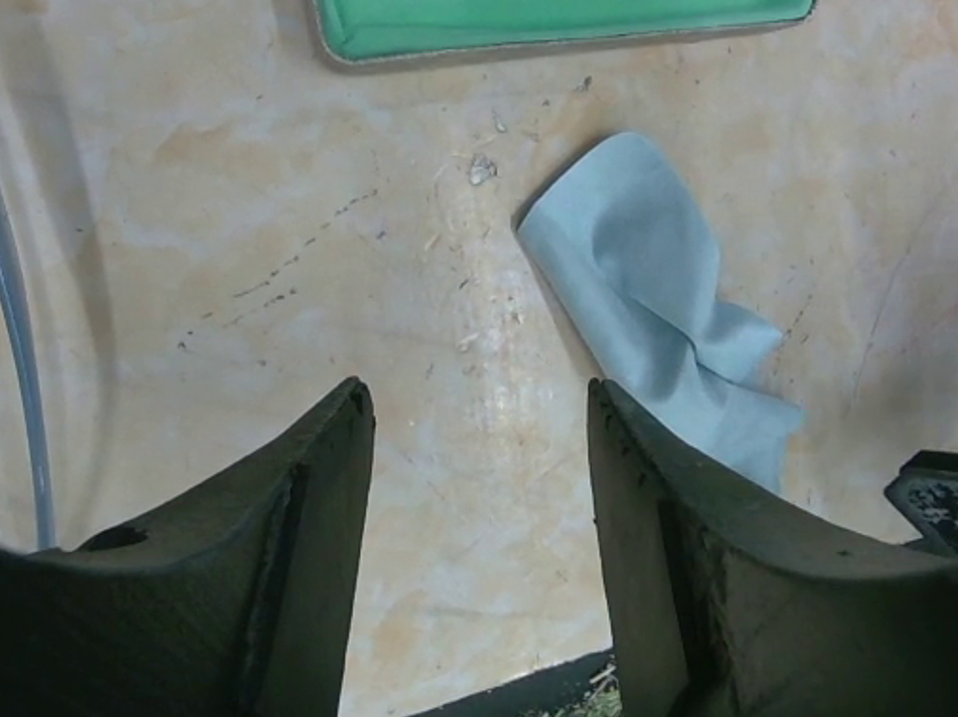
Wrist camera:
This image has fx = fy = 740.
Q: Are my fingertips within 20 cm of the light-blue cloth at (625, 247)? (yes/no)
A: Yes.
